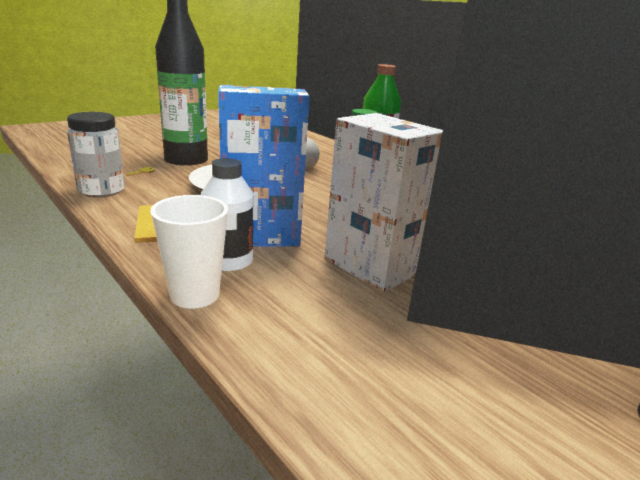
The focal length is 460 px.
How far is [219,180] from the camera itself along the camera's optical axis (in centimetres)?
46.5

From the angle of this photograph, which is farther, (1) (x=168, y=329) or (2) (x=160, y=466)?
(2) (x=160, y=466)

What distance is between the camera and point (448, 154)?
0.239 m

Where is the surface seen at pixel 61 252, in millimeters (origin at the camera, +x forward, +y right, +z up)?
(2188, -1221, -59)

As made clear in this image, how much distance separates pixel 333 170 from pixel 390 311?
15.7 centimetres

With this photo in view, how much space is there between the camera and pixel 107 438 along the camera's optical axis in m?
1.294

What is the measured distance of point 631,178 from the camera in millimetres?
223

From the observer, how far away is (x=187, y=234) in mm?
388

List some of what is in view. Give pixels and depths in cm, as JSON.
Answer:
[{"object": "box", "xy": [380, 196], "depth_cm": 44.9}, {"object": "jar", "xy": [95, 154], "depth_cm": 61.6}, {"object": "bottle", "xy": [239, 211], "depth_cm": 47.1}]

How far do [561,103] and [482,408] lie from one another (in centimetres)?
23.0

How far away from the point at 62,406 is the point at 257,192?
48.75 inches

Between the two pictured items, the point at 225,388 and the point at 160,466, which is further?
the point at 160,466

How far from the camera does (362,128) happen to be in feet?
1.454

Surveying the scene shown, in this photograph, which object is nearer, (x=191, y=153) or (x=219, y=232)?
(x=219, y=232)

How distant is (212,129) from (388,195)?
70.1cm

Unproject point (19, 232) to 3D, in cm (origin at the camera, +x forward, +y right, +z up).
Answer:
(233.5, -151.4, 3.8)

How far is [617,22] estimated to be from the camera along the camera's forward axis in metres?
0.199

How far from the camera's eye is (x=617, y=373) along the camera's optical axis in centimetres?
39.3
